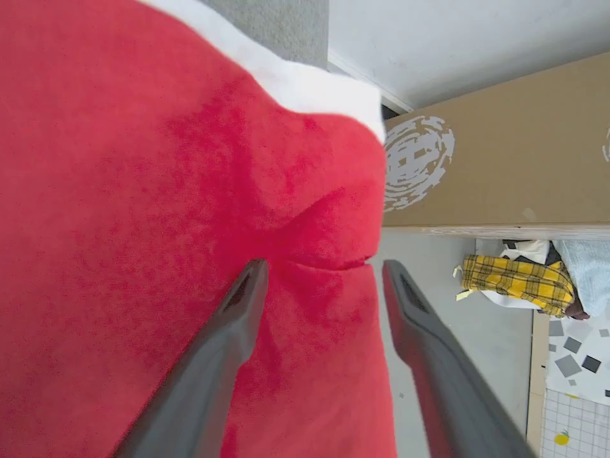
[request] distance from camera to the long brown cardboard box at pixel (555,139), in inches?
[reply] approximately 17.0 in
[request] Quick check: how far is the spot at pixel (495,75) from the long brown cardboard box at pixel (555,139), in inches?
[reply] approximately 8.3 in
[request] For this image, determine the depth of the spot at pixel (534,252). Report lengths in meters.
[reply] approximately 0.780 m
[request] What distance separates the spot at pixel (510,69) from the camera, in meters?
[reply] approximately 0.547 m
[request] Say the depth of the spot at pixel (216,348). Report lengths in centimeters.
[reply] approximately 7.4 cm
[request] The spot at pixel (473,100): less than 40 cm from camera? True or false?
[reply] false
